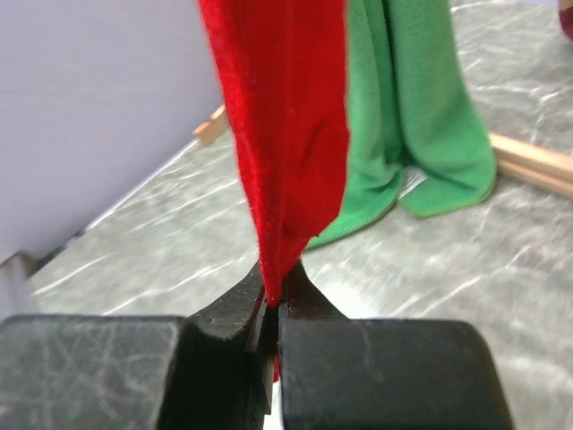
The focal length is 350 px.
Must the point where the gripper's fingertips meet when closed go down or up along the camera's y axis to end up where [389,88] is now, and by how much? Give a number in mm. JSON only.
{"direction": "up", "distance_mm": 115}

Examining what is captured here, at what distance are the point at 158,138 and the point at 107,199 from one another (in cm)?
11.3

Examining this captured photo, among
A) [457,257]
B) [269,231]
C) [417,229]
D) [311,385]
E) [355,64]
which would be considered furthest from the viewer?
[417,229]

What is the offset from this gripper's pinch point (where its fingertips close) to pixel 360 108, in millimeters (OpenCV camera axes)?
(57, -99, 123)

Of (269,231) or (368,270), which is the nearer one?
(269,231)

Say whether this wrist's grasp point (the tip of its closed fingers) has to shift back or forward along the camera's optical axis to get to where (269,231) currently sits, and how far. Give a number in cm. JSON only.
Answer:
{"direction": "back", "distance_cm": 7.0}

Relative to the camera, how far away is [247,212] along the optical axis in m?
0.393

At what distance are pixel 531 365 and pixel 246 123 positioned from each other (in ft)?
0.900

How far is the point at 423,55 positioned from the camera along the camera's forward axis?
24.6 centimetres

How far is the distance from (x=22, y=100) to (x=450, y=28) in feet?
1.439

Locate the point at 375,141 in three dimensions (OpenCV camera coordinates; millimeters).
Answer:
(69, -59, 294)

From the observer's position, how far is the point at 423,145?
292mm

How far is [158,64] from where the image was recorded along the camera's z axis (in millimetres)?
459

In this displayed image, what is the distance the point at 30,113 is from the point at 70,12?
0.395 ft

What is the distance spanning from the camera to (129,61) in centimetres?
43.6

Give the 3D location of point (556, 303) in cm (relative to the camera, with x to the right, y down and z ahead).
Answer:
(19.2, 6.6, 25.5)

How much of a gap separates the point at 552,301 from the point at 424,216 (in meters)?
0.115

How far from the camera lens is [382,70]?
0.851 feet

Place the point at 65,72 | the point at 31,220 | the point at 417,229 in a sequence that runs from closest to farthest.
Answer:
the point at 417,229, the point at 65,72, the point at 31,220

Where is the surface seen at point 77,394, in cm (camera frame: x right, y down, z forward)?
(-1.8, 1.5, 3.0)

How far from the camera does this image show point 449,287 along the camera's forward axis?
0.931 feet

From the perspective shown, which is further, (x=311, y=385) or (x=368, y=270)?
(x=368, y=270)

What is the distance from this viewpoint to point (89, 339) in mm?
33

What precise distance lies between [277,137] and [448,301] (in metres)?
0.261

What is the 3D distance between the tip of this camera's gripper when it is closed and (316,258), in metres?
0.189

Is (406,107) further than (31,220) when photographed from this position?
No

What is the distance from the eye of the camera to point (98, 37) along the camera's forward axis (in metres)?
0.404
